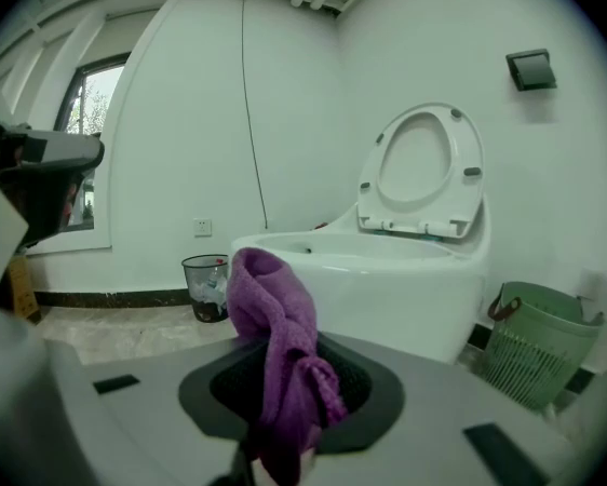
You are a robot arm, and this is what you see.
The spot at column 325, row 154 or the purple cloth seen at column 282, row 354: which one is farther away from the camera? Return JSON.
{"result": "spot at column 325, row 154"}
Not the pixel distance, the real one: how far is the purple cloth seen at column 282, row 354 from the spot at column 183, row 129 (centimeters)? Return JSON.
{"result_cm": 104.1}
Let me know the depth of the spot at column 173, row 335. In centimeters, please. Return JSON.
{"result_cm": 48.3}
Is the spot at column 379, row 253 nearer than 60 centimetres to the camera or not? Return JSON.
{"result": true}
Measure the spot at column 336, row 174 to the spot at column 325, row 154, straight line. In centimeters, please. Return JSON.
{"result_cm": 14.5}
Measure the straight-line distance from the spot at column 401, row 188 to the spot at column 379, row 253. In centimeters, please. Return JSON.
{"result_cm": 20.2}
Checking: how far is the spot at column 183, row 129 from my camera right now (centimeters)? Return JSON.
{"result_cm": 62.3}
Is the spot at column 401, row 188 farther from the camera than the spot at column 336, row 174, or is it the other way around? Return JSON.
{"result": "spot at column 336, row 174"}
